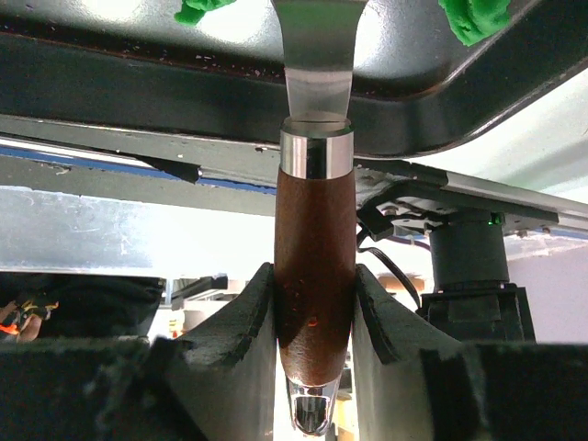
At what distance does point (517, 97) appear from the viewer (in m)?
0.146

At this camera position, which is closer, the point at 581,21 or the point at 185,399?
the point at 185,399

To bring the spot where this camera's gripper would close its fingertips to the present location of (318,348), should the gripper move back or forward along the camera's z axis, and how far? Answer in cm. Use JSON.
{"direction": "back", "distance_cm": 2.9}

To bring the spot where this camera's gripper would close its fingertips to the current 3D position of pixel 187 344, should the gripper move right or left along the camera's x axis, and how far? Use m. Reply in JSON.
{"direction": "left", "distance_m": 0.028}

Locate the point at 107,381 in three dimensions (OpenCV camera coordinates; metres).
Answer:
(-0.016, 0.013, 0.034)

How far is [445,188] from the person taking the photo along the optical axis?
29.8 centimetres

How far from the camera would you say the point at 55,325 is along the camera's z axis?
0.854 meters

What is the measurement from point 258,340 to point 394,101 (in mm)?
138

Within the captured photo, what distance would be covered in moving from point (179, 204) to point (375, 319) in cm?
25.1

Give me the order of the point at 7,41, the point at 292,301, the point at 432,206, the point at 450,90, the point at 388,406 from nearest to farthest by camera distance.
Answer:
the point at 388,406
the point at 292,301
the point at 7,41
the point at 450,90
the point at 432,206

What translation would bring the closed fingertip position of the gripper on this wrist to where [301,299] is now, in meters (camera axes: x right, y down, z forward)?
(-0.006, 0.005, -0.033)

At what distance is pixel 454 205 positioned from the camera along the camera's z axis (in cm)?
31.0

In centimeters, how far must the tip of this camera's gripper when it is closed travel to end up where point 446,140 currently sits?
8.3

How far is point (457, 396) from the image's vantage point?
3.7 centimetres

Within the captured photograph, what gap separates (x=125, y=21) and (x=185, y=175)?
127 mm

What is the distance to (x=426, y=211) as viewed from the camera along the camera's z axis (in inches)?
12.91

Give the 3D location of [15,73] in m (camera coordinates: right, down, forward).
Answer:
(-0.095, -0.050, 0.139)

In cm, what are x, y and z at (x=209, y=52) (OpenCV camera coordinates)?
(-3.2, -6.4, 15.3)

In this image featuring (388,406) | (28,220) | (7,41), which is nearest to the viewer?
(388,406)

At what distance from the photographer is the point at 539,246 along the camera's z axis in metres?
0.510

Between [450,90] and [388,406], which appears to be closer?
[388,406]

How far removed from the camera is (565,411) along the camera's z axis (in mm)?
29

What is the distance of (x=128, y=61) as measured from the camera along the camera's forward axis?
15.3 centimetres

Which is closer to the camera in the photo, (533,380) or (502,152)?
(533,380)

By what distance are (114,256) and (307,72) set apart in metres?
0.491

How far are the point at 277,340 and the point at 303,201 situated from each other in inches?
1.80

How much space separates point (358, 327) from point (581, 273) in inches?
23.44
